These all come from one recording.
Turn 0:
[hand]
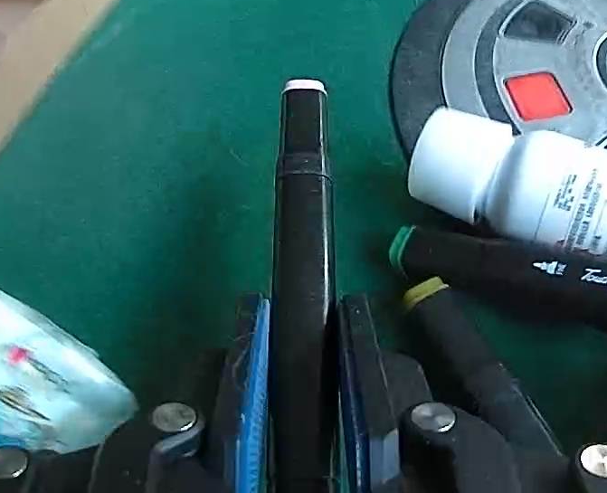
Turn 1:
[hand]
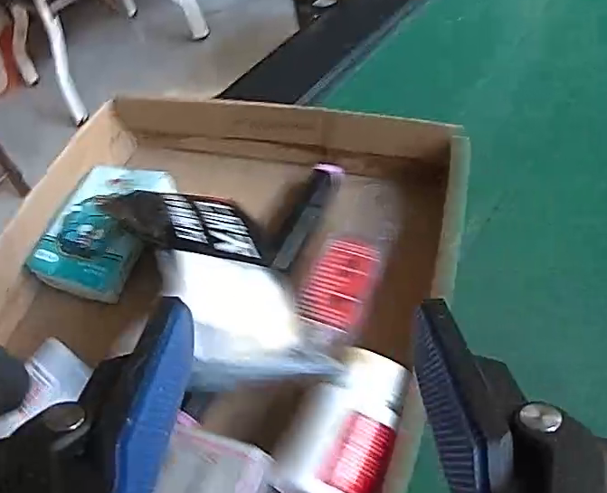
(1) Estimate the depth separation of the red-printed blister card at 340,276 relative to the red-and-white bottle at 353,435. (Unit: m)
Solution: 0.059 m
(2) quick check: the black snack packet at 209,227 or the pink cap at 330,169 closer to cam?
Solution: the black snack packet
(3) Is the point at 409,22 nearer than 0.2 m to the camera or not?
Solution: no
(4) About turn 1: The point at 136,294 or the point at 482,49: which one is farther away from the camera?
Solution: the point at 482,49
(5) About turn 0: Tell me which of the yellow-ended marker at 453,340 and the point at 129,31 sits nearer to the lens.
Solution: the yellow-ended marker at 453,340
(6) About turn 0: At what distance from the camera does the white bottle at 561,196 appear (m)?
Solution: 0.130 m
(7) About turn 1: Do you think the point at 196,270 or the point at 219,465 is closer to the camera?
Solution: the point at 219,465
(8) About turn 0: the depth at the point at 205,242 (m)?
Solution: 0.185 m
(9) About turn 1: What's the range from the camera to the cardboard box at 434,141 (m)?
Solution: 0.256 m
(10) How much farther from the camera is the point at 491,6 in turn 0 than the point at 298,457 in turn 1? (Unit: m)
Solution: 0.055 m
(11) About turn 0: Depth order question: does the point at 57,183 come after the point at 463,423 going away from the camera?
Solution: yes
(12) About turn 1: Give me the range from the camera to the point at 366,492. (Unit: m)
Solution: 0.174 m
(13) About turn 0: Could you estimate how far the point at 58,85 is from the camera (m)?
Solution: 0.259 m
